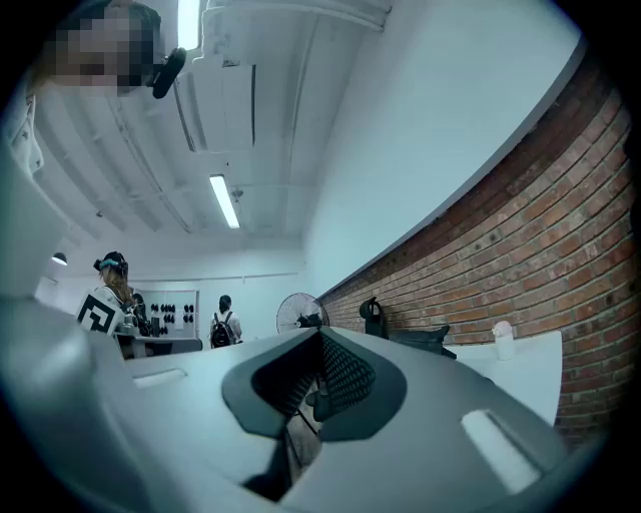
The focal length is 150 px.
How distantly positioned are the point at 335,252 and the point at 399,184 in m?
1.134

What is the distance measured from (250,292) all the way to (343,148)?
3072 millimetres

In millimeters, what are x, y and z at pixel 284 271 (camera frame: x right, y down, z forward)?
(-790, 369, 3404)

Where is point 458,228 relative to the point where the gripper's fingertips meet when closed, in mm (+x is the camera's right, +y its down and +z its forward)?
(689, -181, 476)

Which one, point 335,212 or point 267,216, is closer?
point 335,212

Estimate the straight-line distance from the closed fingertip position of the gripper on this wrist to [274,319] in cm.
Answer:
325.2

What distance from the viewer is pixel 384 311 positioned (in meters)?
1.180

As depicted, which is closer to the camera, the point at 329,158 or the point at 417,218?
the point at 417,218

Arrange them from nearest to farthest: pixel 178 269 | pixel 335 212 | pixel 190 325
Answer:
pixel 335 212
pixel 178 269
pixel 190 325

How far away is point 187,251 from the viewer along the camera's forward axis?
2.968 meters

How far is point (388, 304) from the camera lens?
1136mm

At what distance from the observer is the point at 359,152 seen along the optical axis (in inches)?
42.92

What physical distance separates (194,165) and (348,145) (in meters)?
2.142

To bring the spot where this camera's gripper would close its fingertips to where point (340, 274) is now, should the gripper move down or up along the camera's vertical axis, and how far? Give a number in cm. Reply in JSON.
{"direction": "down", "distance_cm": 16.5}

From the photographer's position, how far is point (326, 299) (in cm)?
274.0

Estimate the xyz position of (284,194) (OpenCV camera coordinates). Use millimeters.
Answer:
(-603, -1055, 2510)

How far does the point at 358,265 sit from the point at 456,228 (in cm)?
81.8

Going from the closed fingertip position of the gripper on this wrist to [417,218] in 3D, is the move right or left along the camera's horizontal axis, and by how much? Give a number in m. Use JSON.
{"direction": "right", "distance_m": 0.508}

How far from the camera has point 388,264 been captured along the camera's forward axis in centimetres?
112.7

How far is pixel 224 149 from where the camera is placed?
4.481 feet

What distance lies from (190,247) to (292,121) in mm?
3531

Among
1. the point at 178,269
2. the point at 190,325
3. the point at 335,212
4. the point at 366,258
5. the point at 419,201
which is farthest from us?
the point at 190,325

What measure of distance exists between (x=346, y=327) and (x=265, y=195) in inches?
96.73

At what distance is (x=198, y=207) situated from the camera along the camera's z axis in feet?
8.032

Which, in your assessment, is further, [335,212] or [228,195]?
[228,195]

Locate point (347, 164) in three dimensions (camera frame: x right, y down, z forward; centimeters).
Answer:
(26.5, -86.3, 130.8)

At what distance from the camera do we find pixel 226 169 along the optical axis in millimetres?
1832
